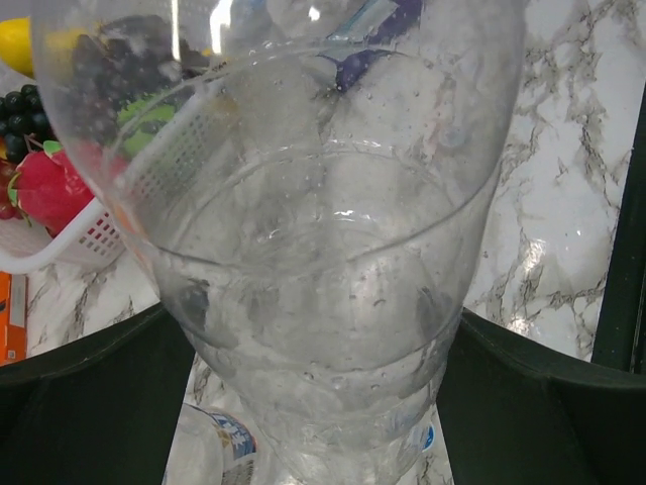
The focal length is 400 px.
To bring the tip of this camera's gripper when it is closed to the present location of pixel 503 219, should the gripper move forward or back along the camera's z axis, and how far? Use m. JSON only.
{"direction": "forward", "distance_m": 0.245}

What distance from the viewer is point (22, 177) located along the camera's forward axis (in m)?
0.363

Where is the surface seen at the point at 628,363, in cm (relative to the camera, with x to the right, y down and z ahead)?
(26.0, 10.0, 33.6)

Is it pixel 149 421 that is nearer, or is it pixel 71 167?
pixel 149 421

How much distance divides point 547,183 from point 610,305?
0.132m

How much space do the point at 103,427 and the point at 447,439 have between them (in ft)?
0.307

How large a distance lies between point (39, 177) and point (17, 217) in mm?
74

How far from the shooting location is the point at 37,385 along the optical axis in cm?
6.6

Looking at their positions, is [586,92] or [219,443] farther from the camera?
[586,92]

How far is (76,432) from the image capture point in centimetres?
7.6

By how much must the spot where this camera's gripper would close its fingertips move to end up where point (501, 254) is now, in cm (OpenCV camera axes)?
(17.6, -1.2, 23.1)

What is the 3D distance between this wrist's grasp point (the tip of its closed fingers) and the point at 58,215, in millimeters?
326

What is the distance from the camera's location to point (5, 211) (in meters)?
0.385

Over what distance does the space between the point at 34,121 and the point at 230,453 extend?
38.5 cm

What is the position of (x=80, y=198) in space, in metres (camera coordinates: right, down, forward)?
(-0.226, -0.045, 0.360)

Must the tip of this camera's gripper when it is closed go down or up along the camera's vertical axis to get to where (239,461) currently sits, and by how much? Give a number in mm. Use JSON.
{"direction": "down", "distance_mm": 107}

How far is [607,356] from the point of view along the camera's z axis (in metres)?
0.339

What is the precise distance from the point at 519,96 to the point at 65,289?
548 mm

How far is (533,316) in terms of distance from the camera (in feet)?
1.160

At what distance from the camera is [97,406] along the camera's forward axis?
83 millimetres

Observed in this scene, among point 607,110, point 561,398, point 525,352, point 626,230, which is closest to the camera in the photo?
point 561,398

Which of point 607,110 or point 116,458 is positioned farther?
point 607,110

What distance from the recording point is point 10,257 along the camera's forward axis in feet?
1.030

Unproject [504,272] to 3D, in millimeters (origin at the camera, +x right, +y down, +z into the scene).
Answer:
(169, 24, 373)

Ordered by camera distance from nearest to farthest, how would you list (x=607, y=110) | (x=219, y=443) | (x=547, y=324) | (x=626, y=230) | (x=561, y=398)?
(x=561, y=398) < (x=219, y=443) < (x=547, y=324) < (x=626, y=230) < (x=607, y=110)

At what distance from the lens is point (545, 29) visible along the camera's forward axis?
0.491 metres

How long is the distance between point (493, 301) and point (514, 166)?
0.154 metres
